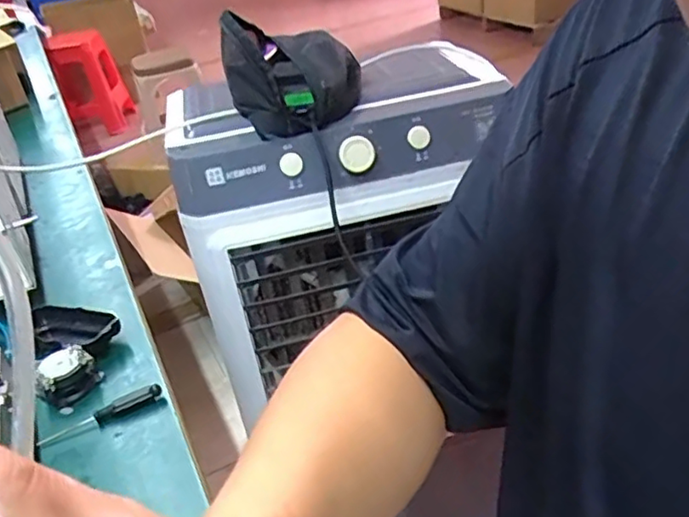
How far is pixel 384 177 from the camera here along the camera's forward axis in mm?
721

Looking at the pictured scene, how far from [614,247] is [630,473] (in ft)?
0.30

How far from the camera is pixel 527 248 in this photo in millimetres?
304

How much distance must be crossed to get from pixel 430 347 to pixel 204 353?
1303 millimetres

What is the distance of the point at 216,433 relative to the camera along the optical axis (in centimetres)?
147.2

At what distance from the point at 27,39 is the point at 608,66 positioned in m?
2.19

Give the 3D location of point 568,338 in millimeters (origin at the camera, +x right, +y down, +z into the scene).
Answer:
(99, 35, 279)

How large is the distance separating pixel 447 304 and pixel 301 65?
49.5 centimetres

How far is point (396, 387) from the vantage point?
1.139ft

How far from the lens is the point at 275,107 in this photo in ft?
2.29

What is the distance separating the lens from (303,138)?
27.42 inches

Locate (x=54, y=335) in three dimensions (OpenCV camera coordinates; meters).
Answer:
(-0.306, 0.081, 0.668)

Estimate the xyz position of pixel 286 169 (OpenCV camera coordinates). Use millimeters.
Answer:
(-64, -99, 703)

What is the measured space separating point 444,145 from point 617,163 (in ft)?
1.58

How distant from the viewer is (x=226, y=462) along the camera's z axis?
4.635ft

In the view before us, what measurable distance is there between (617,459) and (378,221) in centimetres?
50.4

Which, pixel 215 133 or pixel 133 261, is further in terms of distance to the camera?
pixel 133 261

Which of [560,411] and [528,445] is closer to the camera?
[560,411]

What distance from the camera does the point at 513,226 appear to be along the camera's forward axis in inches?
12.31

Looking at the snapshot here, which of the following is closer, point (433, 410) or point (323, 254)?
point (433, 410)

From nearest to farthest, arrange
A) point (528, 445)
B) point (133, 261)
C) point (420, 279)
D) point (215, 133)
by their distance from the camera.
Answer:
1. point (528, 445)
2. point (420, 279)
3. point (215, 133)
4. point (133, 261)

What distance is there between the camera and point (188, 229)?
72.5cm

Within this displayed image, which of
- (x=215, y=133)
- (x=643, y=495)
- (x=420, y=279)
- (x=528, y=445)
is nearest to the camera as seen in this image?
(x=643, y=495)
